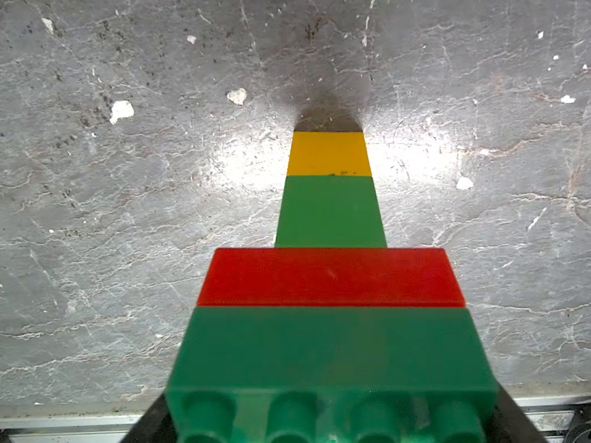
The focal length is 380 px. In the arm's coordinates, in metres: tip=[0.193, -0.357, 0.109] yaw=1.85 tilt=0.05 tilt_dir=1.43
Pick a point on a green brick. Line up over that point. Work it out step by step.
Green brick: pixel (329, 216)
Going straight down, the gripper lands at: (334, 397)
Error right in the image ≈ 0.000 m
Error up in the image ≈ 0.023 m
Image right, in the arm's axes = (cos(yaw), sin(yaw)) = (cos(1.85), sin(1.85)) = (-0.276, 0.961)
Image up, in the arm's axes = (-sin(yaw), cos(yaw)) = (-0.961, -0.276)
Move = error right · image right + error up · image up = 0.000 · (-0.276, 0.961) + 0.023 · (-0.961, -0.276) = (-0.022, -0.006) m
New position = tip + move = (0.193, -0.357) + (-0.022, -0.006) = (0.171, -0.363) m
Length of the move = √((-0.022)² + (-0.006)²) = 0.023 m
Lined up before the move (within 0.02 m)? 0.023 ≥ 0.02, so no
